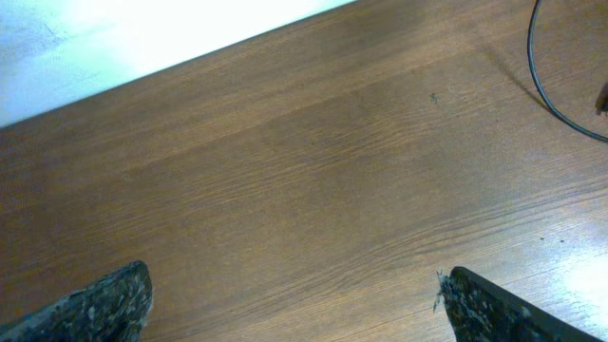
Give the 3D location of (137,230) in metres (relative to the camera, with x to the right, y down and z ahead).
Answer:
(-0.260, 0.092, 0.477)

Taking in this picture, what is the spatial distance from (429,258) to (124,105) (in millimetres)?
541

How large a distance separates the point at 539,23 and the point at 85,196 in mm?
776

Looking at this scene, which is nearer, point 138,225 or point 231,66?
point 138,225

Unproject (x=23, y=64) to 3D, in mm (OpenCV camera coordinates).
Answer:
(-389, -148, 422)

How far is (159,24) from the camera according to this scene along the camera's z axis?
0.432 meters

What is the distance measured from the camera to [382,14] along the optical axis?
1.665 ft

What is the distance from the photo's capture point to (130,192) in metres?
0.488

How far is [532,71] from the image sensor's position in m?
0.466

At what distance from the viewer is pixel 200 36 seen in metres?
0.481

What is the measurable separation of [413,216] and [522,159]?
0.599 feet

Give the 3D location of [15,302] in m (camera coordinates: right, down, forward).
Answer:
(-0.445, 0.202, 0.471)

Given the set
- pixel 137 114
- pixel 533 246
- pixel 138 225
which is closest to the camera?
pixel 533 246

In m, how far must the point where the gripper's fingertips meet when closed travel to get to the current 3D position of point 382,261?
0.375

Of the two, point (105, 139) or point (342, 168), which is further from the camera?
point (105, 139)

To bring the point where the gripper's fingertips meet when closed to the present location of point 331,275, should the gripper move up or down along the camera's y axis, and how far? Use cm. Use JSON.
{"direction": "down", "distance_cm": 11.6}

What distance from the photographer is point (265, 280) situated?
448mm

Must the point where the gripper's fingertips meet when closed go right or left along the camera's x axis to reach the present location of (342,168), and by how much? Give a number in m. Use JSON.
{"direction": "right", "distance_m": 0.058}

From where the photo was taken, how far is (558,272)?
16.51 inches

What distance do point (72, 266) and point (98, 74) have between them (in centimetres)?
30.4

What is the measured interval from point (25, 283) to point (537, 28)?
2.948 feet

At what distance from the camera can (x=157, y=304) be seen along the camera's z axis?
0.454 m

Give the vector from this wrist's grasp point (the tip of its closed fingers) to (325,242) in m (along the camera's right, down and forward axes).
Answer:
(0.031, 0.070, 0.356)

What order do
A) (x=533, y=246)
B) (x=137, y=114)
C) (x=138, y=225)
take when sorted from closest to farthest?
(x=533, y=246) → (x=138, y=225) → (x=137, y=114)

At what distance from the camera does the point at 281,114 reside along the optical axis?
0.491 metres

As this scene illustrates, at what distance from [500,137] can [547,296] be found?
9.02 inches

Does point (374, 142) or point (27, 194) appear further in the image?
point (27, 194)
